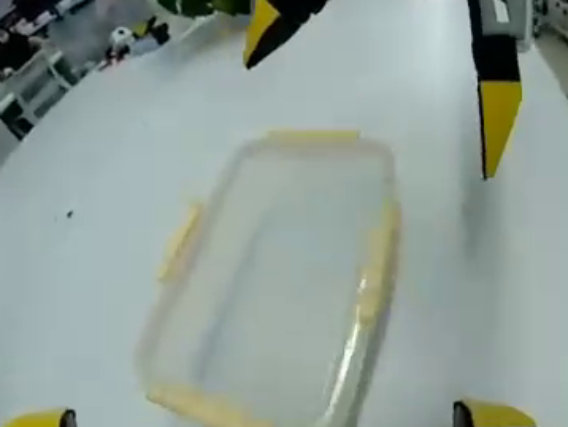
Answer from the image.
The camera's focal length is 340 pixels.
[INFO] the spot at x=224, y=362 distance to camera: 8 in
[INFO] true distance the spot at x=107, y=162 to the white table @ x=65, y=270: 7 in
[INFO] camera range to the spot at x=452, y=130: 11 in
[INFO] est. distance the spot at x=438, y=351 to the spot at x=452, y=130: 8 in
[INFO] farther of the white table @ x=65, y=270 and the spot at x=383, y=324: The white table @ x=65, y=270
[INFO] camera depth of the spot at x=191, y=5: 24 in
[INFO] range to the spot at x=107, y=162: 17 in
